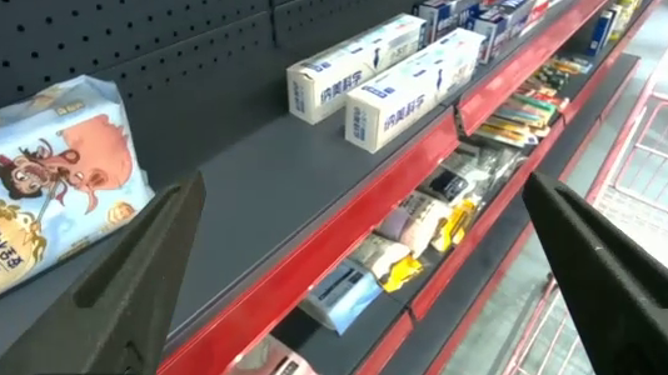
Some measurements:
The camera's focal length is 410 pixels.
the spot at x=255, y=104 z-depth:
19.4 in.
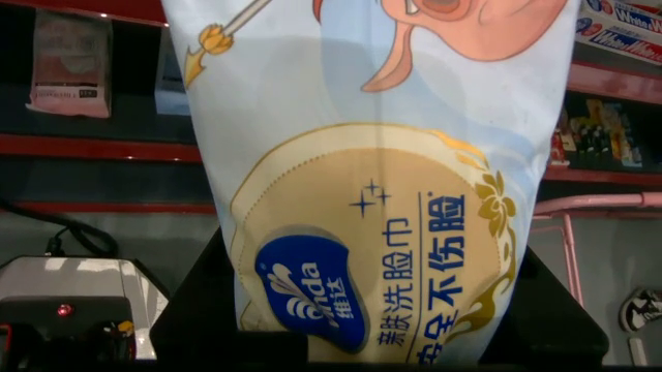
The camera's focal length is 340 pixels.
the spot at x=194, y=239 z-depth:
42.2 in.
